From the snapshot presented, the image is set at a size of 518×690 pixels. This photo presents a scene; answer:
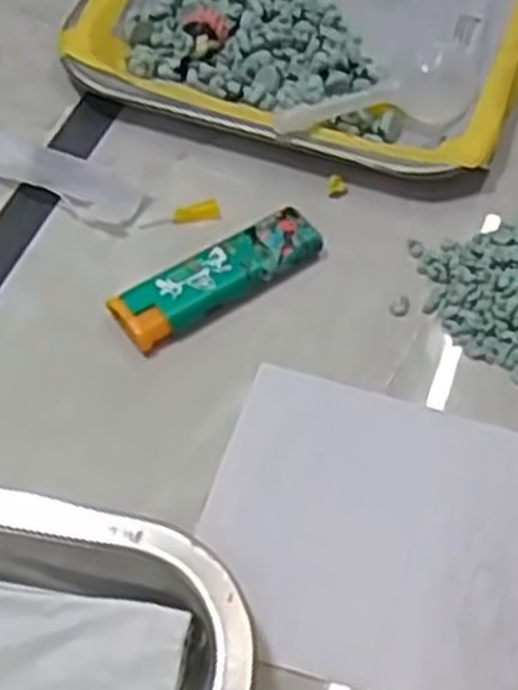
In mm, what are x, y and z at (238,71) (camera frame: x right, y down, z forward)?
(-9, -119, 440)

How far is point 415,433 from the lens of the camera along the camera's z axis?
35.1cm

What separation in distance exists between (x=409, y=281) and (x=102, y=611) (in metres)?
0.163

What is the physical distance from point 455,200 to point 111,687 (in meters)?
0.226

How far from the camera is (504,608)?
0.317 meters

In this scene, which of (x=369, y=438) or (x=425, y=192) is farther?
(x=425, y=192)

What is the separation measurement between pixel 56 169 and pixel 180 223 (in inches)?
2.08

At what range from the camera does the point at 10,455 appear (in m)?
0.347

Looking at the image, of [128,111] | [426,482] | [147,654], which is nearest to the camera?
[147,654]

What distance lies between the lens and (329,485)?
0.340m

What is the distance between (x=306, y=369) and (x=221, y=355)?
3.0 cm

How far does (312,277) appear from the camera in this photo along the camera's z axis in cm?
39.0

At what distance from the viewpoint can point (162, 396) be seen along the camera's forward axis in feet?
1.175

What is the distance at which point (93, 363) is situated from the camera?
1.199 feet

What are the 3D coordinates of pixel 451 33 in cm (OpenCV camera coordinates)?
(9.0, -14.7, 46.7)

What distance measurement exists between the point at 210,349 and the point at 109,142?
0.367 feet

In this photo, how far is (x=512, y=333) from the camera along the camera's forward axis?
1.199ft

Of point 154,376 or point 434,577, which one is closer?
point 434,577

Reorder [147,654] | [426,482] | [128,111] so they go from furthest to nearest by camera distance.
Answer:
1. [128,111]
2. [426,482]
3. [147,654]

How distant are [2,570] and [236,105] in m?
0.203

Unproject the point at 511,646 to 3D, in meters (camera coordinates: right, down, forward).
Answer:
(0.077, 0.091, 0.312)

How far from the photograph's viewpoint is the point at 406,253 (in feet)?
1.291

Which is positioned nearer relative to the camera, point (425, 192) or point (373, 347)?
point (373, 347)
